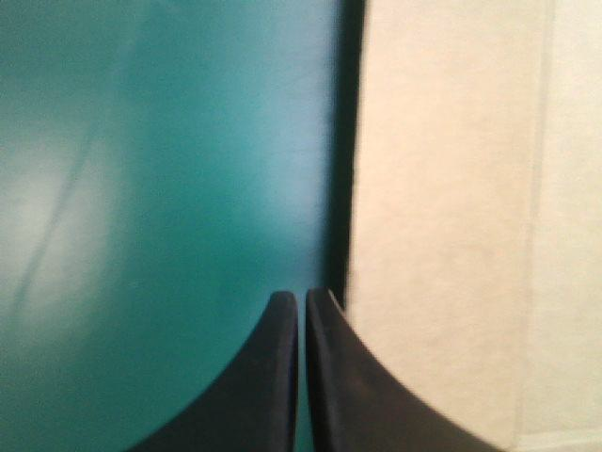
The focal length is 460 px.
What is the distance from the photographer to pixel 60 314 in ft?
0.656

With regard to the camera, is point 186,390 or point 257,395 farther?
point 186,390

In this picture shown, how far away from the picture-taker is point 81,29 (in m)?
0.199

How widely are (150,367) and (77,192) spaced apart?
0.269 ft

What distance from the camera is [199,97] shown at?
0.671ft

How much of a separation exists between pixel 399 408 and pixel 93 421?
0.593 ft

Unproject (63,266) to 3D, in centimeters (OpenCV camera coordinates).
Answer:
(-9.9, 2.7, 20.0)

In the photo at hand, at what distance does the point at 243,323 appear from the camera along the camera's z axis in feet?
0.686

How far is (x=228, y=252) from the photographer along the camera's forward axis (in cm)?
20.7

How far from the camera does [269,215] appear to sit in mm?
209

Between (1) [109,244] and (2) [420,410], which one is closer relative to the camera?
(2) [420,410]

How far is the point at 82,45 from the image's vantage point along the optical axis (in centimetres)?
20.0

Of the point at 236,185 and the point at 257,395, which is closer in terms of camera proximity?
the point at 257,395

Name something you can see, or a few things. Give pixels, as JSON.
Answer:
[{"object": "box", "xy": [451, 236]}]

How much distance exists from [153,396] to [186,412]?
0.155m

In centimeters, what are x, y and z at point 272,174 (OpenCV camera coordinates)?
(-1.1, -1.3, 20.8)

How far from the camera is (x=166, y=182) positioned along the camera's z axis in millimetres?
204

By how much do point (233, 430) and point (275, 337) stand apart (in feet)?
0.096
